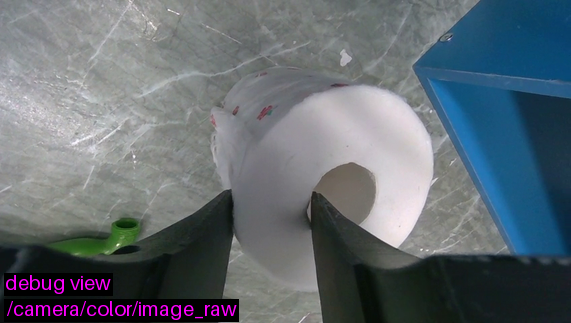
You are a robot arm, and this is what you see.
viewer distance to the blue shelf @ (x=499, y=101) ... 29.5 cm
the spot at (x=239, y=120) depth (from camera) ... 15.0 cm
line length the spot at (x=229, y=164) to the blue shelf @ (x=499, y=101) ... 29.9 cm
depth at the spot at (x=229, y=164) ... 13.9 cm
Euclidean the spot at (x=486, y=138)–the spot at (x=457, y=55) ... 12.9 cm
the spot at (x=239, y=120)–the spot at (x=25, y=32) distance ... 14.3 cm
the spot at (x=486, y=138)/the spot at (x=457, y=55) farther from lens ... the spot at (x=486, y=138)
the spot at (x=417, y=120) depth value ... 13.9 cm
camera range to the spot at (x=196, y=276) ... 7.8 cm
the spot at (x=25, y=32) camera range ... 17.0 cm
